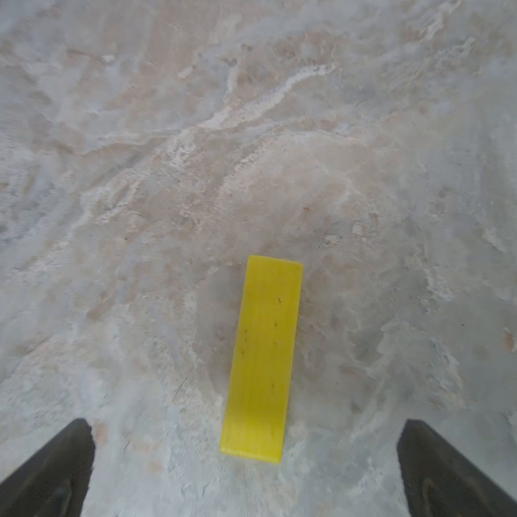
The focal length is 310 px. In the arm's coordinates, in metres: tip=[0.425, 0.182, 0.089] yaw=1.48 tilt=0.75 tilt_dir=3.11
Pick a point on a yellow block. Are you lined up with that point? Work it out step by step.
Yellow block: at (262, 358)
Where the gripper would land if it went straight down: (253, 403)
Error right in the image ≈ 0.004 m
Error up in the image ≈ 0.019 m
Image right, in the arm's axes = (cos(yaw), sin(yaw)) = (cos(1.48), sin(1.48)) = (0.091, 0.996)
Image up, in the arm's axes = (-sin(yaw), cos(yaw)) = (-0.996, 0.091)
Move = error right * image right + error up * image up = 0.004 * (0.091, 0.996) + 0.019 * (-0.996, 0.091) = (-0.019, 0.006) m
Target = tip + move = (0.425, 0.182) + (-0.019, 0.006) = (0.406, 0.188) m
Length of the move = sqrt((-0.019)^2 + 0.006^2) = 0.01992 m
Lined up (within 0.02 m)? 0.01992 < 0.02, so yes
